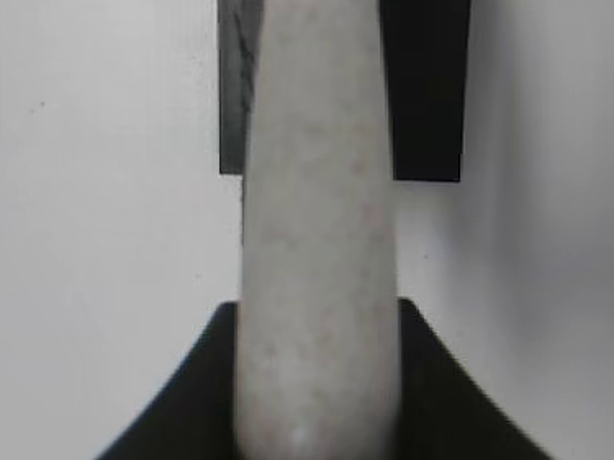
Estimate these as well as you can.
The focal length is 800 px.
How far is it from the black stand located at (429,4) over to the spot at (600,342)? Roughly 12.3 cm
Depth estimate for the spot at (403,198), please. Roughly 25.6 cm
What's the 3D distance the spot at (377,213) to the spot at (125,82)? Roughly 18.1 cm
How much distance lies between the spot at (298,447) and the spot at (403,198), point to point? Roughly 18.0 cm
